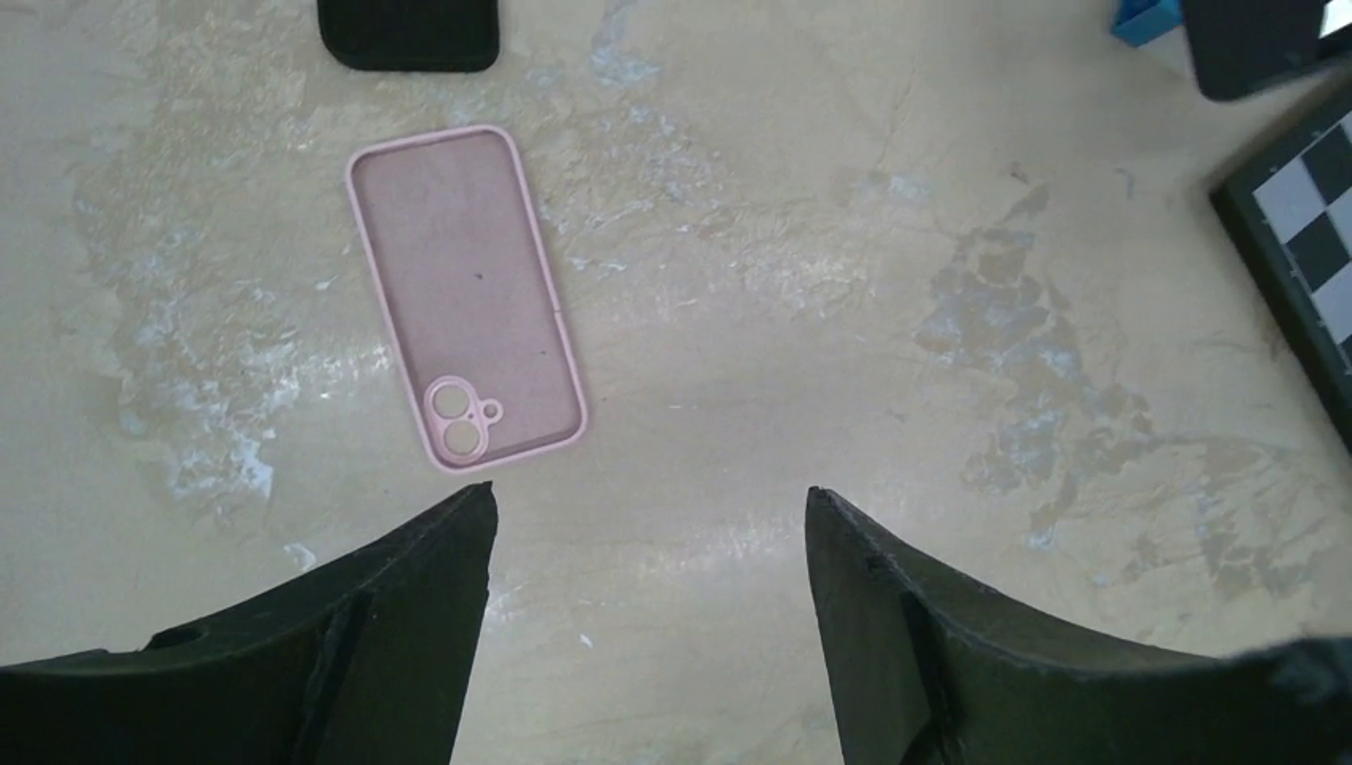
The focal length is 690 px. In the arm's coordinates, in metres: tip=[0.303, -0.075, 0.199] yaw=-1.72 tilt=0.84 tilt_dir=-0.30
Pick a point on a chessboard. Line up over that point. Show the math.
Chessboard: at (1284, 200)
Going straight down, the gripper lands at: (599, 432)
Offset right in the image: about 0.382 m
Offset up in the image: about 0.130 m
Image right, in the arm's axes = (cos(yaw), sin(yaw)) = (cos(-1.72), sin(-1.72)) = (-0.149, -0.989)
Image up, in the arm's axes = (-sin(yaw), cos(yaw)) = (0.989, -0.149)
Move = offset right * image right + offset up * image up = 0.382 * (-0.149, -0.989) + 0.130 * (0.989, -0.149) = (0.072, -0.397) m
Goal = tip + move = (0.303, -0.075) + (0.072, -0.397) = (0.375, -0.472) m
Length of the move = sqrt(0.072^2 + (-0.397)^2) = 0.403 m
Lined up before moving (within 0.02 m)? 0.403 >= 0.02, so no
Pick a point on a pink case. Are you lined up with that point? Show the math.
Pink case: at (439, 192)
Going straight down, the gripper lands at: (599, 432)
Offset right in the image: about -0.075 m
Offset up in the image: about 0.111 m
Image right, in the arm's axes = (cos(yaw), sin(yaw)) = (cos(-1.72), sin(-1.72)) = (-0.149, -0.989)
Image up, in the arm's axes = (-sin(yaw), cos(yaw)) = (0.989, -0.149)
Move = offset right * image right + offset up * image up = -0.075 * (-0.149, -0.989) + 0.111 * (0.989, -0.149) = (0.121, 0.058) m
Goal = tip + move = (0.303, -0.075) + (0.121, 0.058) = (0.424, -0.017) m
Length of the move = sqrt(0.121^2 + 0.058^2) = 0.134 m
Lined up (within 0.02 m)? 0.134 >= 0.02, so no
